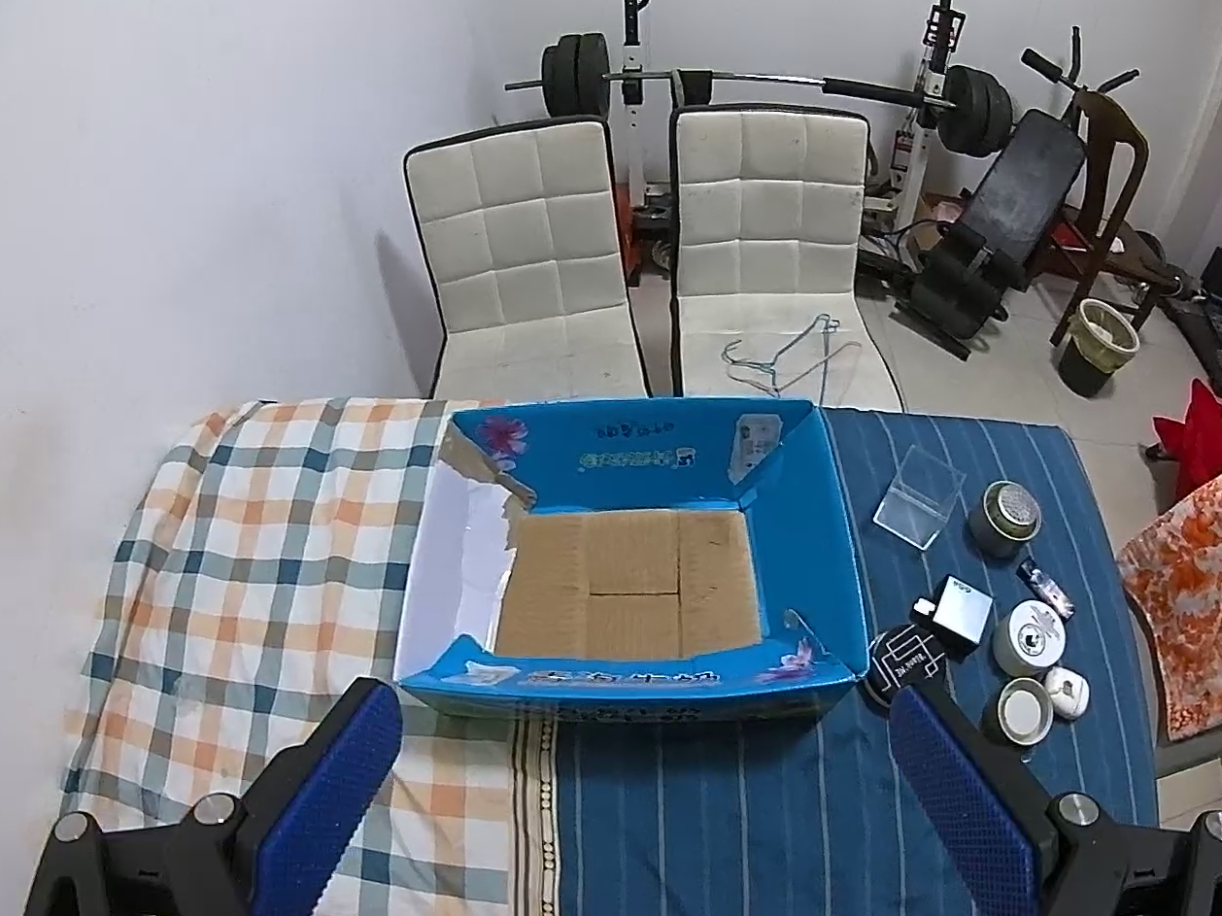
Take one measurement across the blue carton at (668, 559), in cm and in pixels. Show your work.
Physical size: about 34.5 cm
Edges: (410, 565), (855, 555)
Size in the image = sqrt((855 - 410)^2 + (565 - 555)^2) = 445 px
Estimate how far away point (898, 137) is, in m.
1.65
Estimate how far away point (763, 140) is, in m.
0.95
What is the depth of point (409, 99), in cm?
110.9
